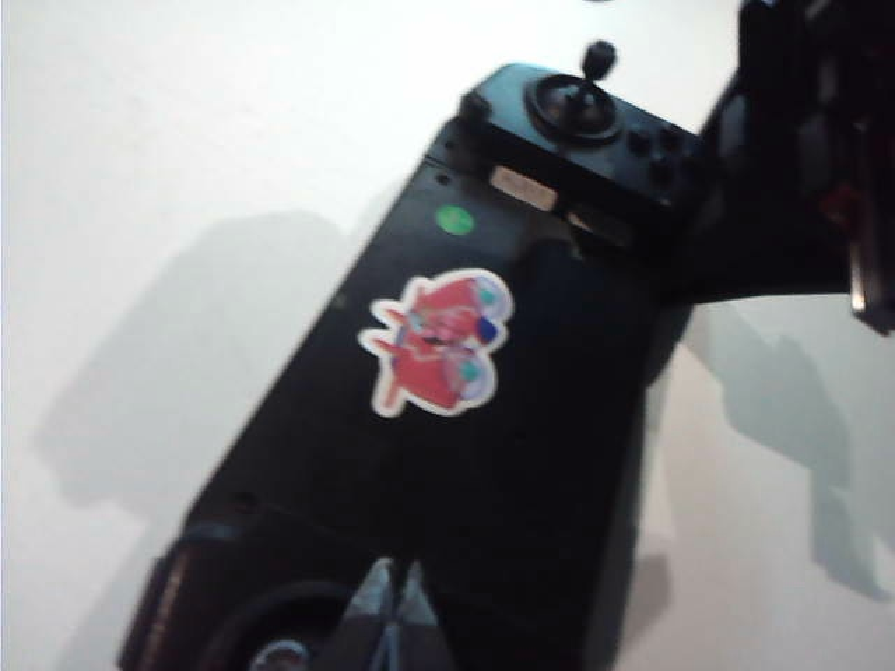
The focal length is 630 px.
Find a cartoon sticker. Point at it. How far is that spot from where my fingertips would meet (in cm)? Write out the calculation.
Where the fingertips would meet: pixel (397, 591), depth ~ 9.5 cm
Cartoon sticker: pixel (442, 332), depth ~ 15.6 cm
Ahead = object depth - fingertip depth = 15.6 - 9.5 = 6.1 cm
Right of the fingertips ~ 0.5 cm
Down from the fingertips ~ -3.9 cm
Distance = sqrt(ahead**2 + right**2 + down**2) = sqrt(6.1**2 + 0.5**2 + (-3.9)**2) = 7.3 cm
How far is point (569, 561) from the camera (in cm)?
13.3
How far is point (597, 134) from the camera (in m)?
0.193
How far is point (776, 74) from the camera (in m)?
0.165
